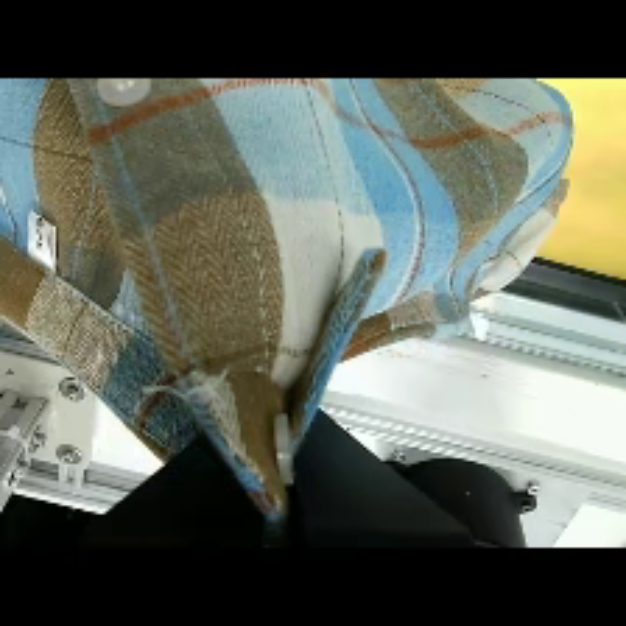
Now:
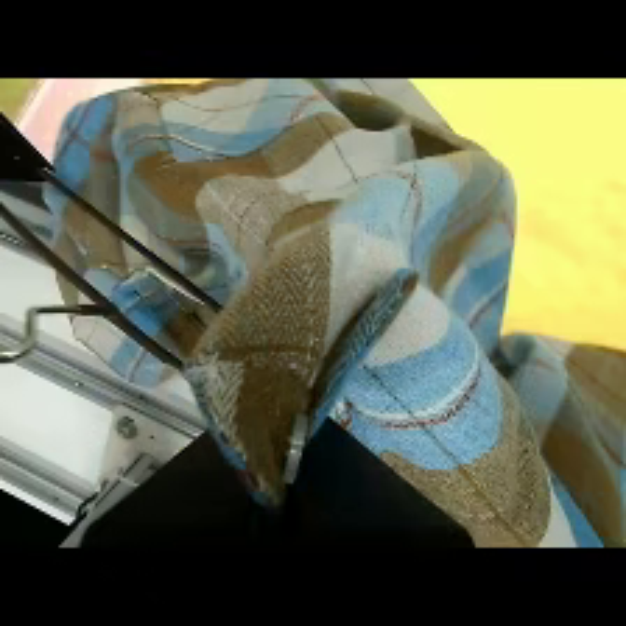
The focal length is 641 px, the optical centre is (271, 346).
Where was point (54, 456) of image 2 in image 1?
out of view
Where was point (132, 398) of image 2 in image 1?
out of view
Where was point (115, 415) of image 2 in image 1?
out of view
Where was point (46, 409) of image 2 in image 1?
out of view
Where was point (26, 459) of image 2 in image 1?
out of view
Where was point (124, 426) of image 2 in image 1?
out of view
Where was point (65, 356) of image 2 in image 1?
out of view
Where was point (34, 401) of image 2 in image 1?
out of view
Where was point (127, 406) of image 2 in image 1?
out of view
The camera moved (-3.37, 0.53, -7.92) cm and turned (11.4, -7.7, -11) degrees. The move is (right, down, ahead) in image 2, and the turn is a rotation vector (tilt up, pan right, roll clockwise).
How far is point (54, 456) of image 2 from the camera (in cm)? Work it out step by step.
Match in image 1: out of view, so can't triangulate
Estimated depth: about 62.8 cm
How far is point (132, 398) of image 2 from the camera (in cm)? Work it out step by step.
Match in image 1: out of view, so can't triangulate
Estimated depth: about 58.0 cm
